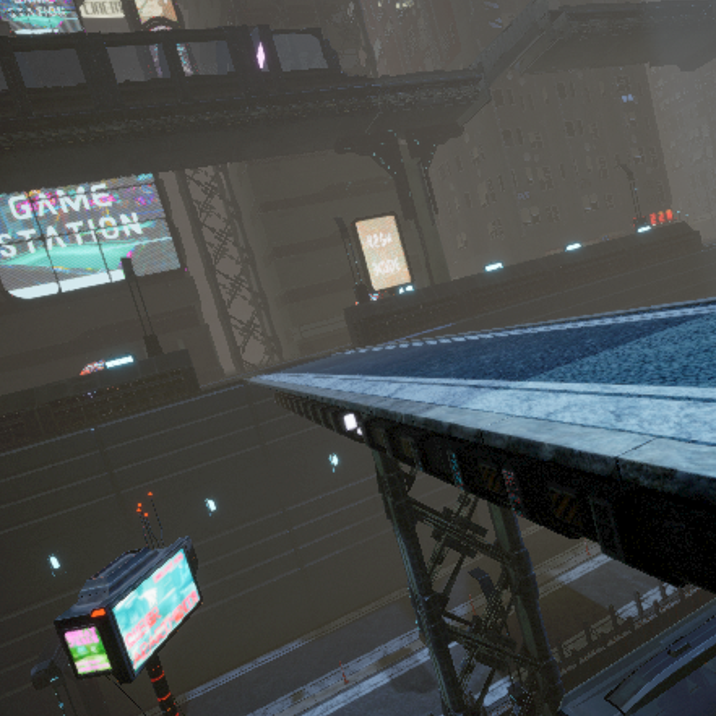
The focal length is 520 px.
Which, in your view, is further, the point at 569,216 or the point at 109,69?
the point at 569,216

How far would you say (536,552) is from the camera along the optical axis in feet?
80.8

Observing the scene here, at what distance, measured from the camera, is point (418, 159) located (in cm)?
2925

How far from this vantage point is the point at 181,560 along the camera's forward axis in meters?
12.0

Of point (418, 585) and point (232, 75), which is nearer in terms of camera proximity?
point (418, 585)

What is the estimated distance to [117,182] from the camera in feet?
105

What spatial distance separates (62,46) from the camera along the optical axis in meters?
22.6

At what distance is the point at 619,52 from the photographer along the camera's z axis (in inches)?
1346

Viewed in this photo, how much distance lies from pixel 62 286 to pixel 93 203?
506 cm

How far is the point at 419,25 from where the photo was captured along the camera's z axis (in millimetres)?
44495

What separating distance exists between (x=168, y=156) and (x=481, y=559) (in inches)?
987

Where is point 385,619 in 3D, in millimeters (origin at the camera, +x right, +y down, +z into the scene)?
(1344, 11869, 23142)

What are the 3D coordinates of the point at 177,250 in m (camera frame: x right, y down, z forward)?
(-10.64, -6.40, 32.85)

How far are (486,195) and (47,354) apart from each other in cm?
3276

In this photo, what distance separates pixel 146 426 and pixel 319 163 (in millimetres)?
21612

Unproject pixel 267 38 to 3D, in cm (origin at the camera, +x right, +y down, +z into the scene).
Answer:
(-398, -1455, 2475)

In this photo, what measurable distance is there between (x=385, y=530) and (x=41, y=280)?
76.7 feet

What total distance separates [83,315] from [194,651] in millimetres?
19465

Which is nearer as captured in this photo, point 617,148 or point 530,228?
point 530,228

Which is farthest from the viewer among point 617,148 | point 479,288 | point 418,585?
point 617,148

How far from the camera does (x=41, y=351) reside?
32.3 metres

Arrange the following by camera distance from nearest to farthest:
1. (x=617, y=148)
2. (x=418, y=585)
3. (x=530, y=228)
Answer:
(x=418, y=585)
(x=530, y=228)
(x=617, y=148)

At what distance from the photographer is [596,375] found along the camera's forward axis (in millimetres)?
4134
